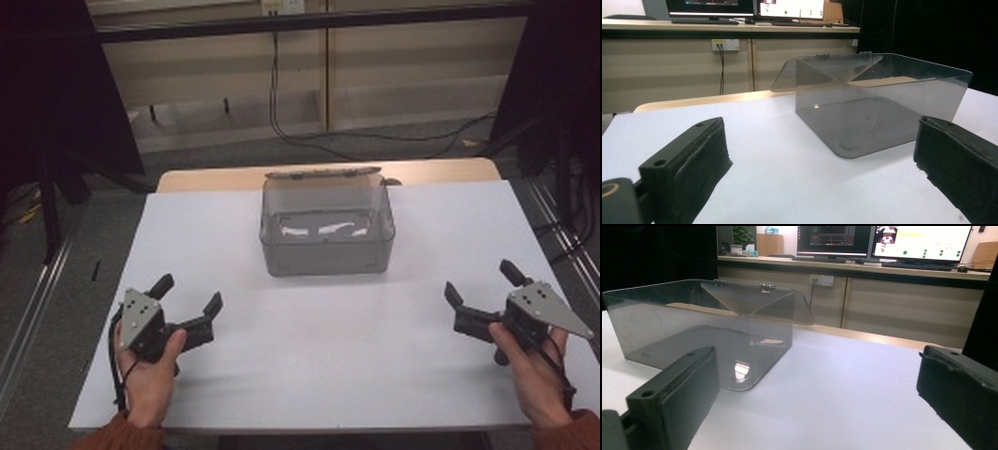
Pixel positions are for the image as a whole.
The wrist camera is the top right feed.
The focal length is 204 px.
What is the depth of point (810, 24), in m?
1.749
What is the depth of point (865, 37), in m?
1.392
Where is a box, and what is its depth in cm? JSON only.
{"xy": [877, 105], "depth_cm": 23.6}
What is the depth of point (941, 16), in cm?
121.5
